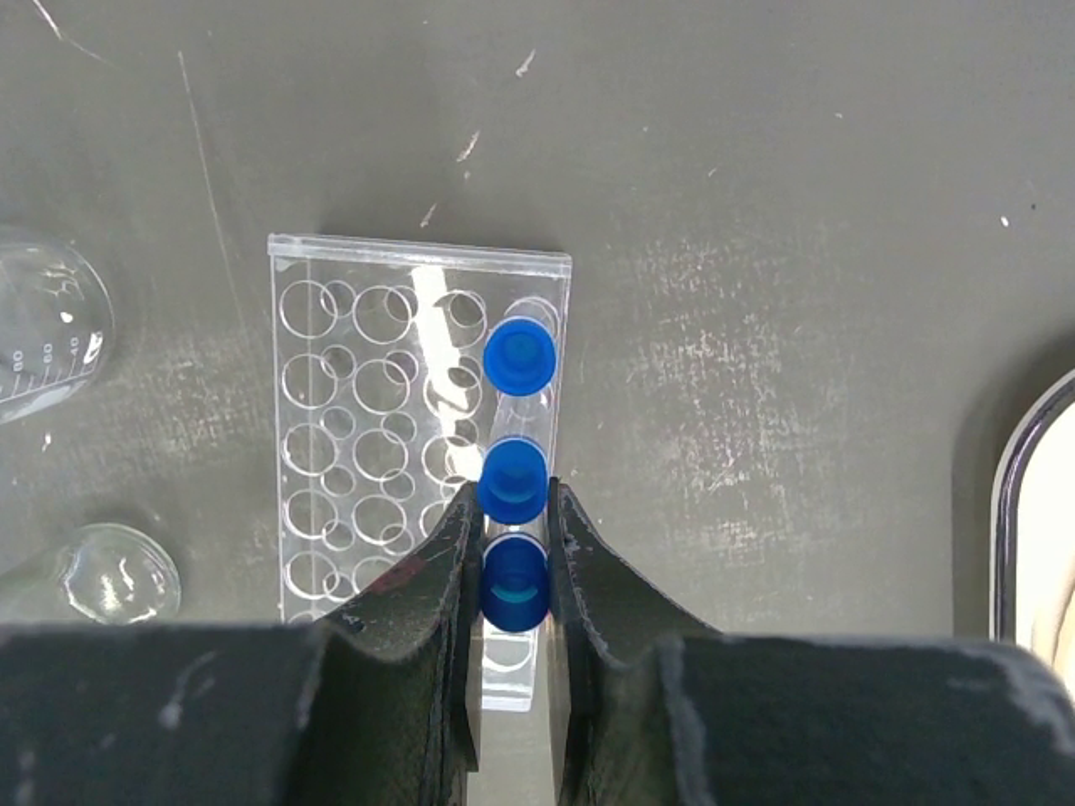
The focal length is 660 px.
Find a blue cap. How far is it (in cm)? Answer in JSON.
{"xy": [516, 561], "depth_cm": 12.0}
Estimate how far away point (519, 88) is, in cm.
18.3
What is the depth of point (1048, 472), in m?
0.198
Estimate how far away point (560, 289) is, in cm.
19.7
